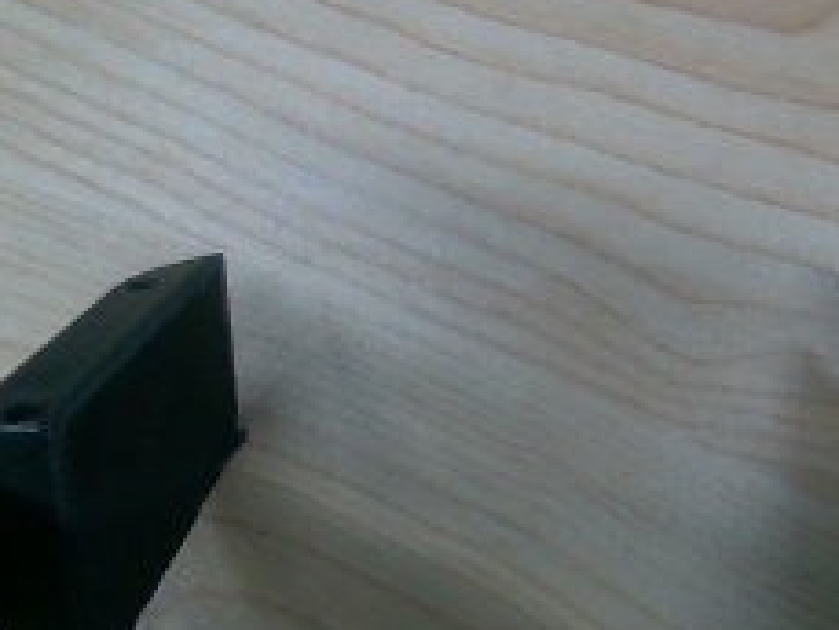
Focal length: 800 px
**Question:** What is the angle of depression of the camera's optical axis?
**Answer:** 65 degrees

